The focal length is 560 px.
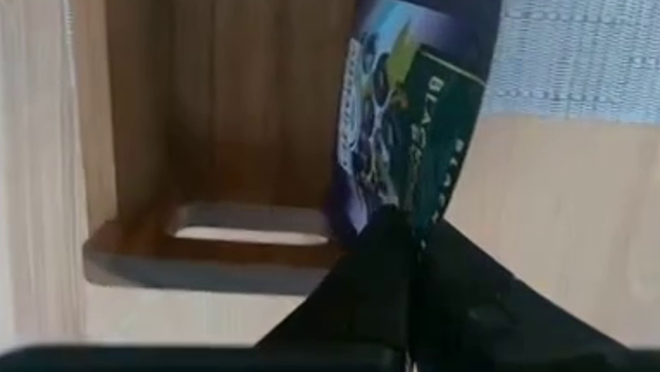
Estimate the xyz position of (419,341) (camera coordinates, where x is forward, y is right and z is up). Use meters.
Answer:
(0.088, 0.014, -0.024)

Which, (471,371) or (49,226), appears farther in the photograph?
(49,226)

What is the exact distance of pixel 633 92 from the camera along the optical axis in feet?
0.555

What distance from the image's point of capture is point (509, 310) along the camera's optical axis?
6.7cm

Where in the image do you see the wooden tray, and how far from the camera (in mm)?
[102, 97], 130 mm

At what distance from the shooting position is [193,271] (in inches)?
5.00

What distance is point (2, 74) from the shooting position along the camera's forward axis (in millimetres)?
179

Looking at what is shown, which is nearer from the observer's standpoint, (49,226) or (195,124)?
(195,124)

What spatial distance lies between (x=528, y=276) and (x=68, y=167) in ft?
0.527

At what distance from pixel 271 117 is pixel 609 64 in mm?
106

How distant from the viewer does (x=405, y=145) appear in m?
0.104

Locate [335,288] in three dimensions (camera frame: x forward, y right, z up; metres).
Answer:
(0.073, 0.001, -0.013)

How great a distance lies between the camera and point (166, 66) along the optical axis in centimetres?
16.2

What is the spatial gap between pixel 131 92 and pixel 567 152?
133 mm

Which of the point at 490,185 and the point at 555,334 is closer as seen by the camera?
the point at 555,334

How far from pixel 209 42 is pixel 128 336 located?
0.114 m

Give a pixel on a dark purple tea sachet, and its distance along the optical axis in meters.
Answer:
[412, 116], 0.102 meters

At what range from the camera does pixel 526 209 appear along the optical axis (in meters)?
0.185

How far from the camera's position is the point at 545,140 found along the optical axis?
6.94 inches
